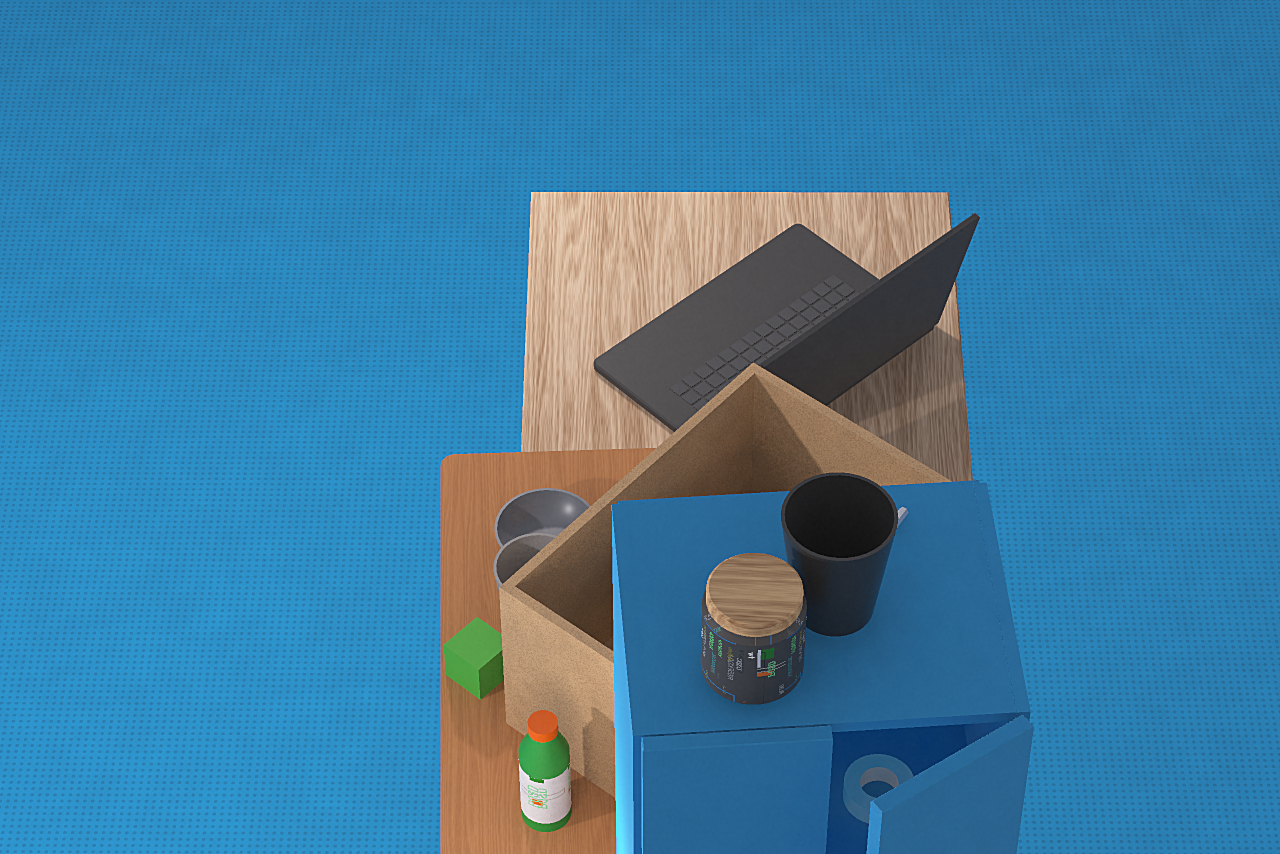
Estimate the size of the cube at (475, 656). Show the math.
Real span ~ 6.7 cm
Edge pixels: (457, 634), (498, 683)
Apparent span = sqrt((498 - 457)**2 + (683 - 634)**2) = 64 px
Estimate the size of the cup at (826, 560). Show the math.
Real span ~ 12.6 cm
Edge pixels: (808, 628), (851, 474)
Apparent span = sqrt((851 - 808)**2 + (628 - 474)**2) = 160 px
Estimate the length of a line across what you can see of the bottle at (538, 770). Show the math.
Real span ~ 4.9 cm
Edge pixels: (519, 771), (569, 770)
Apparent span = sqrt((569 - 519)**2 + (771 - 770)**2) = 50 px
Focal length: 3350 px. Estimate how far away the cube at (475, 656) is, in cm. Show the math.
Distance from the camera = focal length * real span / apparent span = 3350 * 6.7 / 64 = 350.7 cm
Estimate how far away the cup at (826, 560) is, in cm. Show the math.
Distance from the camera = focal length * real span / apparent span = 3350 * 12.6 / 160 = 263.8 cm
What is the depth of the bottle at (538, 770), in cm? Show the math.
Distance from the camera = focal length * real span / apparent span = 3350 * 4.9 / 50 = 328.3 cm
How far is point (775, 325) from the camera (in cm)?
383.6
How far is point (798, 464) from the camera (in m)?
3.546
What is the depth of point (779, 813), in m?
2.609
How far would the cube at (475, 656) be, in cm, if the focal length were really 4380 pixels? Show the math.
Distance from the camera = focal length * real span / apparent span = 4380 * 6.7 / 64 = 458.5 cm
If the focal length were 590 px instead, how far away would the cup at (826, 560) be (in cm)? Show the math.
Distance from the camera = focal length * real span / apparent span = 590 * 12.6 / 160 = 46.5 cm
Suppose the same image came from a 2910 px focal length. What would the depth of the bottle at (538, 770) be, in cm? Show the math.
Distance from the camera = focal length * real span / apparent span = 2910 * 4.9 / 50 = 285.2 cm
